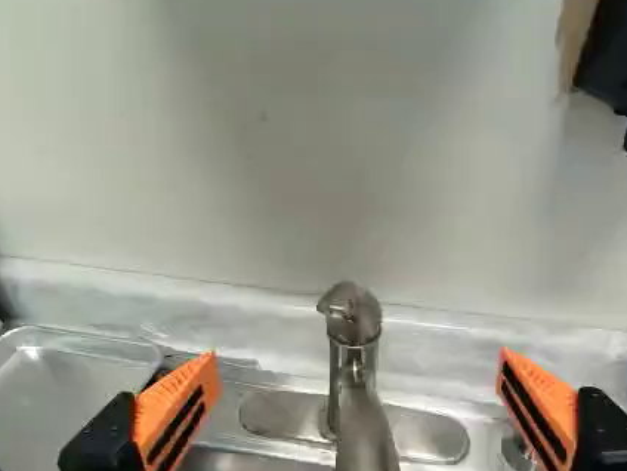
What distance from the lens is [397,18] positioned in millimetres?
273

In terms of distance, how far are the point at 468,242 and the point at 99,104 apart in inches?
14.96

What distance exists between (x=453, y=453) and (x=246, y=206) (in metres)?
0.34

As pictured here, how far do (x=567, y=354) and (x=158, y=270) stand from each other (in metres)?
0.51

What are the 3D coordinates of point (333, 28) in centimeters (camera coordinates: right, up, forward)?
(1.7, 15.5, 28.8)

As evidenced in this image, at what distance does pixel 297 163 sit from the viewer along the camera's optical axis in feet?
1.16

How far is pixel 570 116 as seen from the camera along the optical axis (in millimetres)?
272

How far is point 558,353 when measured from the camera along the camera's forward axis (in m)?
0.36

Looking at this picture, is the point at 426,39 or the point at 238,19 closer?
the point at 426,39

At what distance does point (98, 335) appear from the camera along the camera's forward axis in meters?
0.51

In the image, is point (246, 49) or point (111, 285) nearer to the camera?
point (246, 49)

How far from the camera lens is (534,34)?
0.833ft

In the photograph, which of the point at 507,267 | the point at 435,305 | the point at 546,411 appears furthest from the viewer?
the point at 435,305

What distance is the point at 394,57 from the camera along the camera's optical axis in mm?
286

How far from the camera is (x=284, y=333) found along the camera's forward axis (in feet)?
1.46

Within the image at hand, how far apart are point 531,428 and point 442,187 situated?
0.24 meters

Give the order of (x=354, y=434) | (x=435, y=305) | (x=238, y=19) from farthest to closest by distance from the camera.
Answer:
(x=435, y=305), (x=238, y=19), (x=354, y=434)

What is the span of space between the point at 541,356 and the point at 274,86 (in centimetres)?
39.4

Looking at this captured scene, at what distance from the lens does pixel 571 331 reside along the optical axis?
362 mm

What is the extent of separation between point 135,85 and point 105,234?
19.8 cm

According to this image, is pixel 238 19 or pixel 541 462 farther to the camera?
pixel 238 19

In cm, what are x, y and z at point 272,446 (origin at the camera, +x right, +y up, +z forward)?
(-4.5, -23.0, 36.9)

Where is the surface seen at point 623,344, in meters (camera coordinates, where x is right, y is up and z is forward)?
(0.344, -0.119, 0.343)
